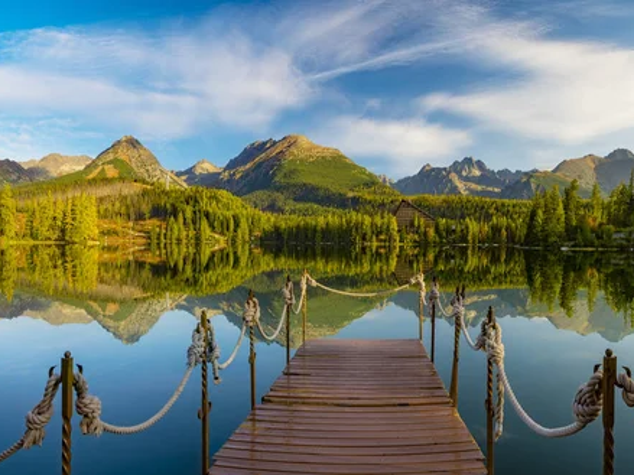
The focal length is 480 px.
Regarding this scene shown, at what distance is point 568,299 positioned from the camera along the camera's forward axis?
36.5 meters

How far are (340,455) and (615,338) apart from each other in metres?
21.1

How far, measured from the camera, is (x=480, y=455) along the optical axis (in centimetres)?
888

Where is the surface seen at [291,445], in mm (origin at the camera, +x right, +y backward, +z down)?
(-508, -9506, 4122)

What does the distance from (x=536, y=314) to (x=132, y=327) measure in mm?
25617

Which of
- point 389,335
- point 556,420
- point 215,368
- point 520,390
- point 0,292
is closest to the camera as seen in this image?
point 215,368

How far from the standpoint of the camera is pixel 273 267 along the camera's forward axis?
7283 centimetres

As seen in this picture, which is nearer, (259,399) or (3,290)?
(259,399)

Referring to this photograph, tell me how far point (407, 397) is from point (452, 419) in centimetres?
168

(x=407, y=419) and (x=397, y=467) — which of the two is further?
(x=407, y=419)

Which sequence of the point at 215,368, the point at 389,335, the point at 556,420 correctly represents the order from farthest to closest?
the point at 389,335 → the point at 556,420 → the point at 215,368

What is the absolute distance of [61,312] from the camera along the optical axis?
110 feet

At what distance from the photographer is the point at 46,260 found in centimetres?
7622

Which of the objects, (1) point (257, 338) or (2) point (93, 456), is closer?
(2) point (93, 456)

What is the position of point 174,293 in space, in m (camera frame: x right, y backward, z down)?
(-12.63, -42.91, 5.01)

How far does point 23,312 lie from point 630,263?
78.5 metres

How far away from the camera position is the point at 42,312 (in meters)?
32.9

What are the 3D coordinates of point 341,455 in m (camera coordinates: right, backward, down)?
(0.47, -9.03, 4.12)

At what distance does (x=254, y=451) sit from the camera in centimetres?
928

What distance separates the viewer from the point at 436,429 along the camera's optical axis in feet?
33.5

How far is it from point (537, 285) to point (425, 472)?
43.3m

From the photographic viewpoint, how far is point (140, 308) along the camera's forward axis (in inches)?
1337

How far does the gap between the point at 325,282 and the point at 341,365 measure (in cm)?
3817
